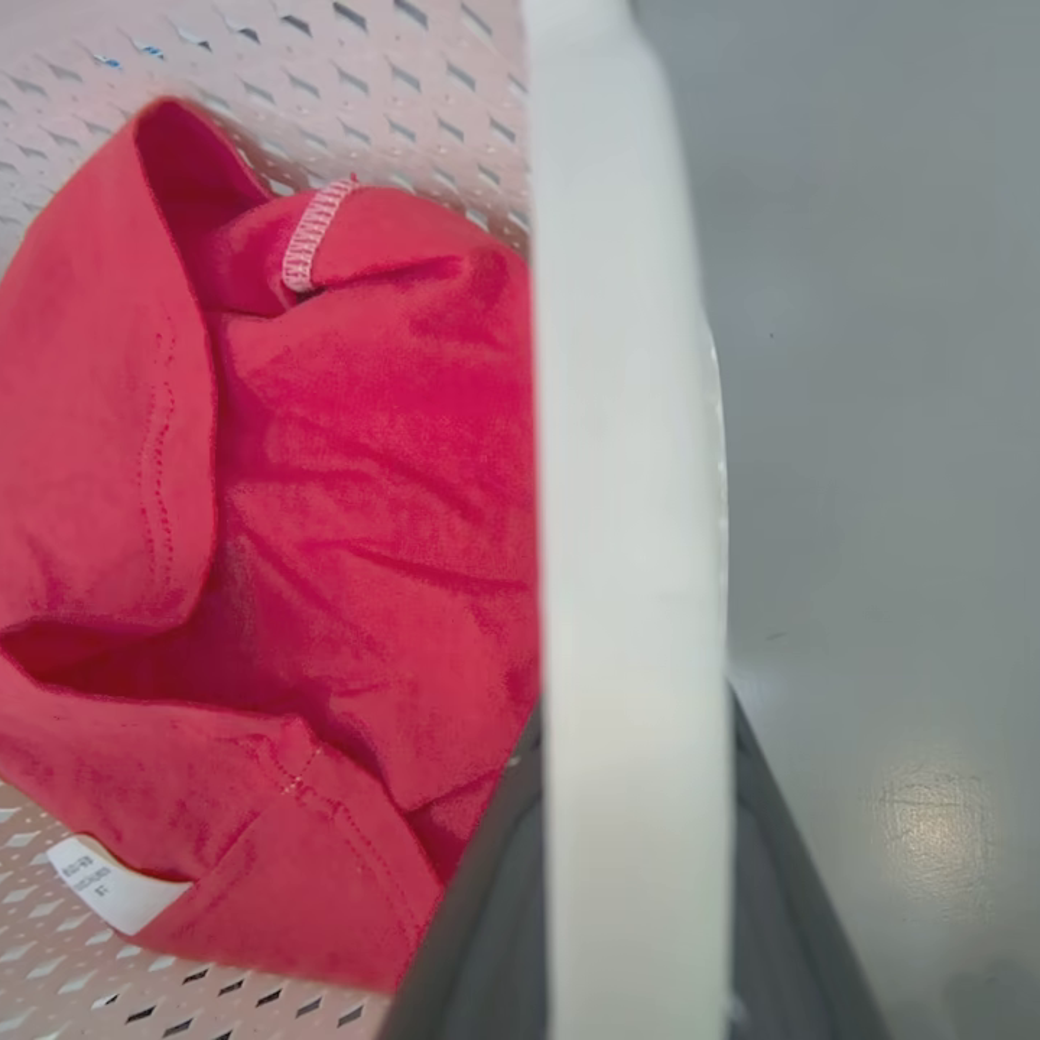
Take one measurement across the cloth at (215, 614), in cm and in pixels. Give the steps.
Real size ≈ 16.8 cm
Edge pixels: (119, 858), (384, 189)
Size in the image = √((384 − 119)² + (858 − 189)²) = 720 px
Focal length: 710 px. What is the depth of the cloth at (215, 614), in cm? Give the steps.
Depth = focal length × real size / size in the image = 710 × 16.8 / 720 = 16.6 cm
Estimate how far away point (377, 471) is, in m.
0.154
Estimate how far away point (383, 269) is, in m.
0.145
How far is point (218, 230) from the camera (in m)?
0.154
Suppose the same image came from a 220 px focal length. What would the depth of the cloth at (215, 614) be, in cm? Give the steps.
Depth = focal length × real size / size in the image = 220 × 16.8 / 720 = 5.1 cm
